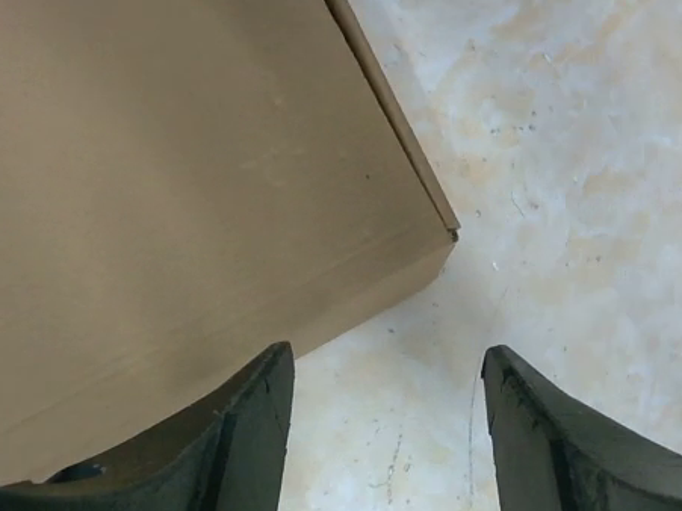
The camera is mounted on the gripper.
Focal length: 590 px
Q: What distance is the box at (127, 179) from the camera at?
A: 21.2 centimetres
